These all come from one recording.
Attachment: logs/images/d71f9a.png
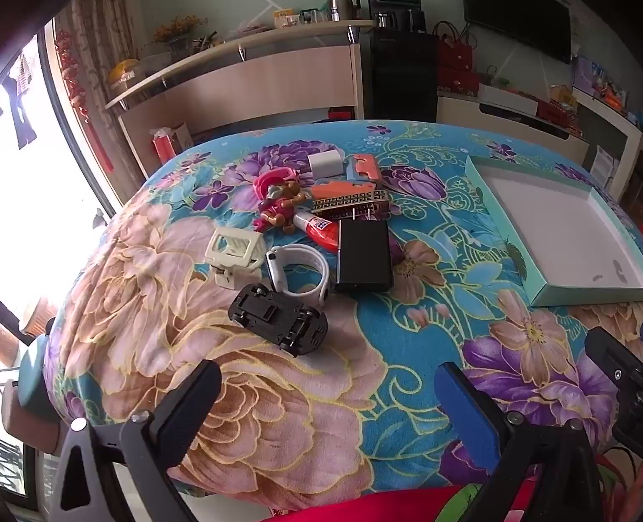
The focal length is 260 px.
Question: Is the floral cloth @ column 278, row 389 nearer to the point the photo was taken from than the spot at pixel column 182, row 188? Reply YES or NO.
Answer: YES

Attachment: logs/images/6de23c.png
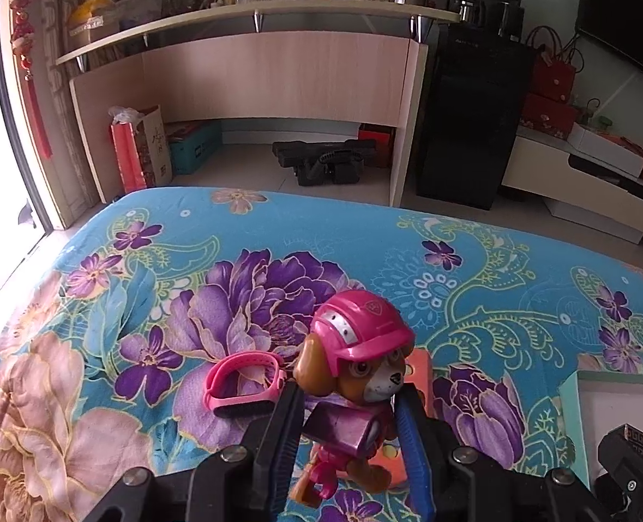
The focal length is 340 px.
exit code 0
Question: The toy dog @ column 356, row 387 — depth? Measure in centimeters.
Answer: about 10.0 cm

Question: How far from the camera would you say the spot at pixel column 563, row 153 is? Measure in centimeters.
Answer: about 104.4 cm

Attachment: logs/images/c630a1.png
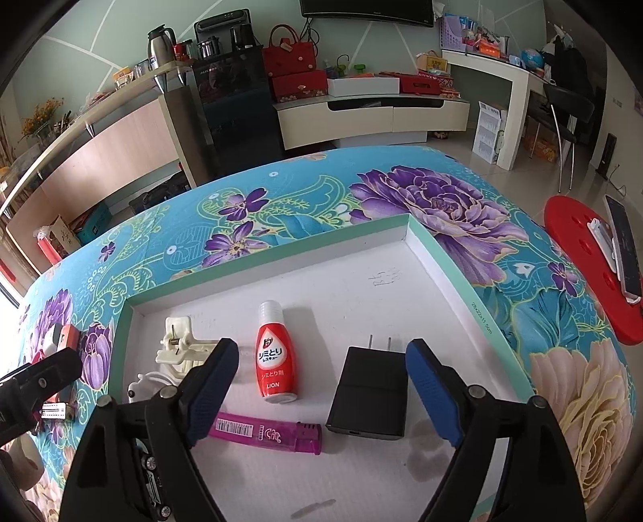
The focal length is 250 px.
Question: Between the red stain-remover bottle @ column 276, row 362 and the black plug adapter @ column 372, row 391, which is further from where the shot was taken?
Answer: the red stain-remover bottle

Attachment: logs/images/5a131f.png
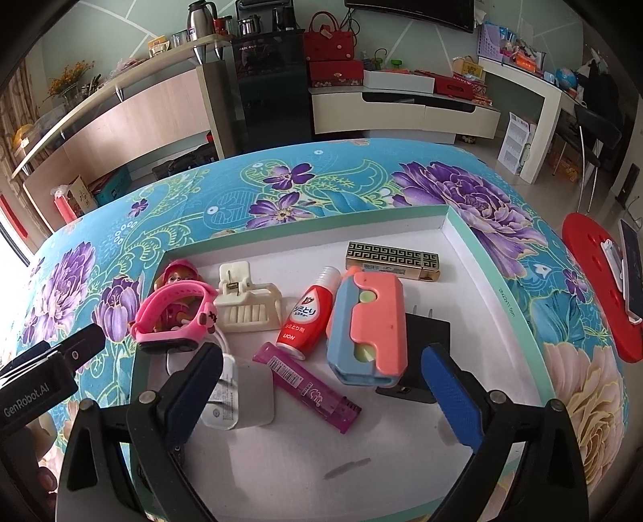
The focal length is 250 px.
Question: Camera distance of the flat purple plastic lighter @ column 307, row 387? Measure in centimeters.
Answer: about 14.5 cm

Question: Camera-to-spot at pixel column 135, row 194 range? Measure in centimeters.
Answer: about 33.3 cm

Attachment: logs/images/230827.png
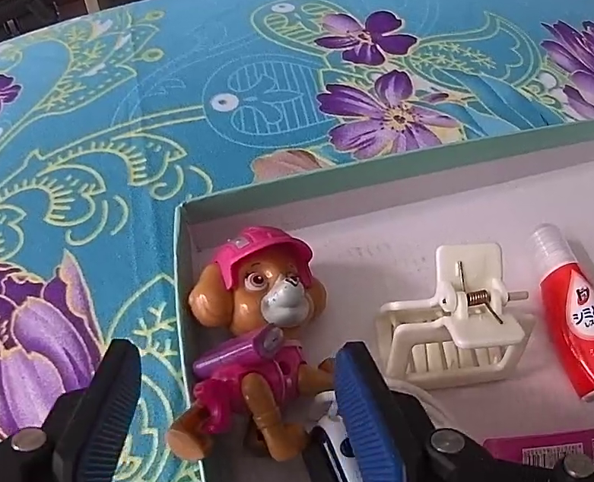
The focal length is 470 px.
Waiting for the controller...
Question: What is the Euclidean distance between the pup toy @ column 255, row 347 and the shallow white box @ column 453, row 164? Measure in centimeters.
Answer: about 12.5 cm

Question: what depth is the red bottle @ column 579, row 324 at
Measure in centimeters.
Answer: about 15.5 cm

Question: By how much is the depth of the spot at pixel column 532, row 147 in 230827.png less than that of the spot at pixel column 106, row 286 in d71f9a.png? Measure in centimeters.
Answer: 3.3 cm

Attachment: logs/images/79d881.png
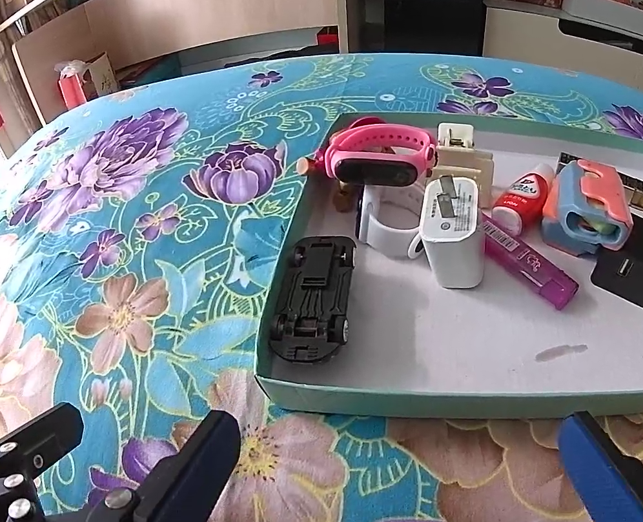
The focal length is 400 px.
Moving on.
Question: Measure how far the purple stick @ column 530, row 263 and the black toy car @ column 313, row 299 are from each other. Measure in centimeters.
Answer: about 12.0 cm

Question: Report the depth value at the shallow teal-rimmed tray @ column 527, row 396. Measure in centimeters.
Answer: about 13.0 cm

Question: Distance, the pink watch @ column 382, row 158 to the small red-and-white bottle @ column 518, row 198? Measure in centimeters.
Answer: about 8.9 cm

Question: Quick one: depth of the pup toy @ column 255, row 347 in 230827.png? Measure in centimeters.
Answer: about 13.0 cm

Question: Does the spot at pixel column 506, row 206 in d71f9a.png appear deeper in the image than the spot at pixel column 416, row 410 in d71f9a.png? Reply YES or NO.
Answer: YES

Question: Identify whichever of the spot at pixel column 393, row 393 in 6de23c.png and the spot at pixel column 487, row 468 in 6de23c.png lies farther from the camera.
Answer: the spot at pixel column 393, row 393 in 6de23c.png

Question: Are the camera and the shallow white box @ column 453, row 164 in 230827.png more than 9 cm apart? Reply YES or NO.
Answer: YES

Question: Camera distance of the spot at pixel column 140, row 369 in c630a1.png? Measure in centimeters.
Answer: about 17.0 cm

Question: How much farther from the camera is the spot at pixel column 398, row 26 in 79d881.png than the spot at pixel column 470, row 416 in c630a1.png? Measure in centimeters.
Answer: 110.1 cm

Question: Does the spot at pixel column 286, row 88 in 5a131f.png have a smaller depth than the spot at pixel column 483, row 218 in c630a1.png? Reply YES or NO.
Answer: NO

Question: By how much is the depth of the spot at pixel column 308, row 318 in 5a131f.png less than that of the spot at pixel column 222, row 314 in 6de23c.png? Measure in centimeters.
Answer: 12.8 cm

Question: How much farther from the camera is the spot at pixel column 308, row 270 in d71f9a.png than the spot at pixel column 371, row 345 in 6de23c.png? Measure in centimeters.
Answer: 12.4 cm

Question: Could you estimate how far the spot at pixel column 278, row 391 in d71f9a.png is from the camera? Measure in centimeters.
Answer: about 15.5 cm

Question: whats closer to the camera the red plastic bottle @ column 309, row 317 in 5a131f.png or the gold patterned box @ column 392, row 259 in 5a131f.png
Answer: the red plastic bottle

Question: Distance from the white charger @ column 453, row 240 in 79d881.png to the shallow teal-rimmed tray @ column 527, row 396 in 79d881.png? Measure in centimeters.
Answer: about 7.7 cm

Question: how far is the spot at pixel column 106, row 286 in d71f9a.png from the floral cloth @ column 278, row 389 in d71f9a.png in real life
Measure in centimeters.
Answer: about 26.6 cm

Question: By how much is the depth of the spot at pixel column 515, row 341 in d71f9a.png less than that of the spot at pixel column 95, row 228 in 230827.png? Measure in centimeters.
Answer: 5.0 cm

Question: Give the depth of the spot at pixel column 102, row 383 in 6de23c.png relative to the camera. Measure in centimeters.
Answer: about 22.8 cm

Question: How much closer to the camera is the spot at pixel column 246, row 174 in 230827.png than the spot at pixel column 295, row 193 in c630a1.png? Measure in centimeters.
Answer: 8.0 cm

